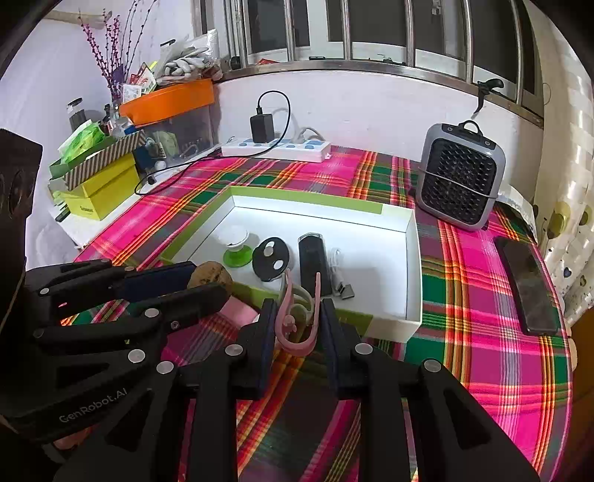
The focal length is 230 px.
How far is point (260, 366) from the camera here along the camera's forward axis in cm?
7.4

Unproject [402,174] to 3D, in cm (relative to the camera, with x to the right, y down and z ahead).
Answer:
(20.9, -14.6, 39.3)

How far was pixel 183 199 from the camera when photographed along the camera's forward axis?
36.1 cm

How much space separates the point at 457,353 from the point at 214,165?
53.3cm

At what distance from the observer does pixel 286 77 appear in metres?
0.44

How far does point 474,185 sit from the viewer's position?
0.21 meters

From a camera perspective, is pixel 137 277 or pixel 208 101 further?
pixel 208 101

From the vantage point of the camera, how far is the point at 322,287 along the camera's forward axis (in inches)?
7.53

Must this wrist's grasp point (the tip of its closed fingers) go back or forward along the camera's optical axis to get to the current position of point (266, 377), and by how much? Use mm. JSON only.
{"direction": "back", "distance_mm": 55}

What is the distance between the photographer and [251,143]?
0.49 metres

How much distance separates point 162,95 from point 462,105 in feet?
2.17

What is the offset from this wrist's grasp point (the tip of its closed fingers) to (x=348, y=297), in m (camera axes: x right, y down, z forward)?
(0.046, 0.006, 0.067)

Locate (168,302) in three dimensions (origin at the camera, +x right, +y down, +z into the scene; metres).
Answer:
(-0.062, 0.026, 0.097)

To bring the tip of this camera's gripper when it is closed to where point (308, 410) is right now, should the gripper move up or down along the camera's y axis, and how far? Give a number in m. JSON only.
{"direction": "down", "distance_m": 0.077}

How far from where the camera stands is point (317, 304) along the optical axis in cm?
11.4

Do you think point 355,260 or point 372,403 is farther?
point 355,260

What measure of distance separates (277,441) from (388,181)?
400mm

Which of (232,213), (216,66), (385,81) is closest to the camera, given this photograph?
(232,213)

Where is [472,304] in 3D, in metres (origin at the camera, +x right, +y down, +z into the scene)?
(0.180, 0.057, 0.176)

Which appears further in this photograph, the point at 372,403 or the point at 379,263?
the point at 379,263

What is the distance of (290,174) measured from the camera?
395mm

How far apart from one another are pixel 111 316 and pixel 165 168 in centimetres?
45.2

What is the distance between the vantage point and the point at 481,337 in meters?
0.15

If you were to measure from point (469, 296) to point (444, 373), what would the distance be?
0.591 feet

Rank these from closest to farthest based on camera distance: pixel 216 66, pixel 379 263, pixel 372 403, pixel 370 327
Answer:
pixel 372 403, pixel 370 327, pixel 379 263, pixel 216 66

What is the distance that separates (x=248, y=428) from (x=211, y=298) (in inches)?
3.94

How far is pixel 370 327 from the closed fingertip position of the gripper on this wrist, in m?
0.07
